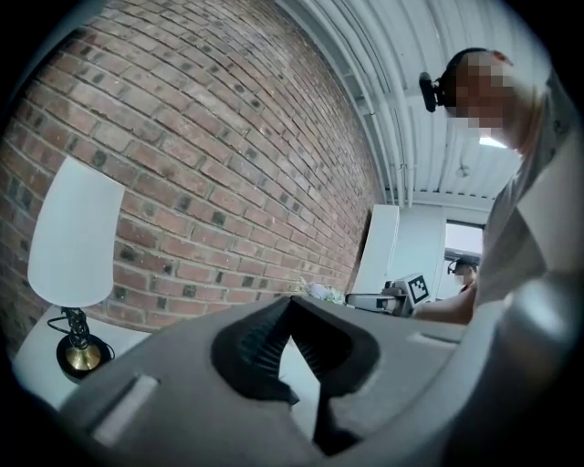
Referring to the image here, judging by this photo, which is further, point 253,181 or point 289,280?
point 289,280

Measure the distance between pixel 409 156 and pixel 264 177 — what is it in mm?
1696

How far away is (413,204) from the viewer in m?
2.068

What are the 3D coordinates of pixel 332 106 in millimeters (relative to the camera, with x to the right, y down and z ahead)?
(274, -837, 704)

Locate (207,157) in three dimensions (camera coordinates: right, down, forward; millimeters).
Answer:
(-236, -211, 326)

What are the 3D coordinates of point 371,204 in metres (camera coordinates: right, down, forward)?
(0.981, -0.335, 1.525)

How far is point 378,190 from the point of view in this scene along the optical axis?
1.715 m

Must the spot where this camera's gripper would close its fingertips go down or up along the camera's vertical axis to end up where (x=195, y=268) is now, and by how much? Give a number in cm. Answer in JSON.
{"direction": "down", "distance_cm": 5.4}

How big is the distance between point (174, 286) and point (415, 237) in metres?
2.916

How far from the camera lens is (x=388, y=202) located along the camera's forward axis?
235.0 centimetres

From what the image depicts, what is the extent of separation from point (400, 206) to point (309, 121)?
241.2cm

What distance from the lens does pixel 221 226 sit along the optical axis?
39.1 centimetres

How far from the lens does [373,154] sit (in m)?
1.436

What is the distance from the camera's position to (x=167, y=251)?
0.953 feet

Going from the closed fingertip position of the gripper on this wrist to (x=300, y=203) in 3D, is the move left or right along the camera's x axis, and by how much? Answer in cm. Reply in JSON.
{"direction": "right", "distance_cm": 3.5}

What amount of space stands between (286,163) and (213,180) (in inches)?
11.73

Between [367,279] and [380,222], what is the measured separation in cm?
60.3

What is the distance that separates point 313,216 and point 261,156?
39.1 centimetres

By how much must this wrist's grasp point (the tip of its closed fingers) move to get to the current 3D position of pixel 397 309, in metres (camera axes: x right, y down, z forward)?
(0.229, 0.121, 0.129)

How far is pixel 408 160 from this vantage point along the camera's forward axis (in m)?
1.196

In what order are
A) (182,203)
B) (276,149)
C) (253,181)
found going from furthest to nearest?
1. (276,149)
2. (253,181)
3. (182,203)

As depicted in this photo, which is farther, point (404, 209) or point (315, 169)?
point (404, 209)

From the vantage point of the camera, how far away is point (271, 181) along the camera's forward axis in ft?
1.615

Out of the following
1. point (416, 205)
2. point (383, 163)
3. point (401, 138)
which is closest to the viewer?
point (401, 138)

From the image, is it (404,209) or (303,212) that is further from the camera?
(404,209)

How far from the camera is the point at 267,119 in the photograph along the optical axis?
0.428m

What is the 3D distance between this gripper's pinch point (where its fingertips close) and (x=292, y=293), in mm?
634
